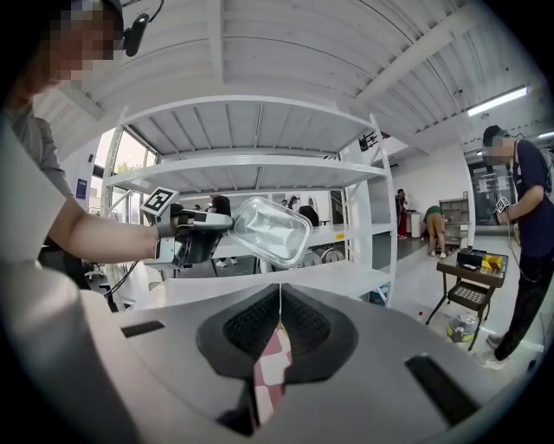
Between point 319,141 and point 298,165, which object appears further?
point 319,141

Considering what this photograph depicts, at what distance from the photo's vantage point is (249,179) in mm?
941

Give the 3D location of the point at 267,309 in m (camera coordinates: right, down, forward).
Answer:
(-0.009, 0.064, 0.085)

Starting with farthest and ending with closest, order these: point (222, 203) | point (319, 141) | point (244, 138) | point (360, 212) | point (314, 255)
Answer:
point (222, 203), point (314, 255), point (360, 212), point (319, 141), point (244, 138)

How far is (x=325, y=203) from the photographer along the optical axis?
11.565 ft

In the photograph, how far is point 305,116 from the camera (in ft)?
2.58

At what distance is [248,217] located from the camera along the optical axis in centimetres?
28.3

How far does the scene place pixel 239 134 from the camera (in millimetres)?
948

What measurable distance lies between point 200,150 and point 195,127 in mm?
338

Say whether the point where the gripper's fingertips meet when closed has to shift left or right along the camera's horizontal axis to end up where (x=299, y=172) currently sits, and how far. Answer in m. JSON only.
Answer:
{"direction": "right", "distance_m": 0.136}

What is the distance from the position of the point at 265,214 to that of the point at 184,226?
16.5 cm

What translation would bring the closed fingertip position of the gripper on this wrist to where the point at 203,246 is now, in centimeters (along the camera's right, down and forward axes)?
(-15.0, 0.0, 13.9)

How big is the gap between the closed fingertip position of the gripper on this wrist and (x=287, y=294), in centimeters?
2.0

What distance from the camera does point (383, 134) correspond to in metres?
2.73

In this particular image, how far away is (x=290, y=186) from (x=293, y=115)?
2.008 feet

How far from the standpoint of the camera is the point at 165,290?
744 mm

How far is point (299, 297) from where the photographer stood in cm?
8.0

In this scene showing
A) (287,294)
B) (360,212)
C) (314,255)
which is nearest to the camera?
(287,294)

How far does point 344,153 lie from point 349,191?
447mm

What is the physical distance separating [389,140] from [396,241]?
3.64 metres

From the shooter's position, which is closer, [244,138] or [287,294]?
[287,294]

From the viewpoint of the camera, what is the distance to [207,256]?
248 mm

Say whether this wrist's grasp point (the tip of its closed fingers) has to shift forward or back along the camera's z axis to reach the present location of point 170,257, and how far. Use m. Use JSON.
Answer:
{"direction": "forward", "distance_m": 0.075}

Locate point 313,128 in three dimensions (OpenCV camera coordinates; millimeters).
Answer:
(280, -758, 930)

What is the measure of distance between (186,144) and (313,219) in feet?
9.03

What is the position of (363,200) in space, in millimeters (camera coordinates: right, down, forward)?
(913, -220, 1284)

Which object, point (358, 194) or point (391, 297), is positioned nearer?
point (391, 297)
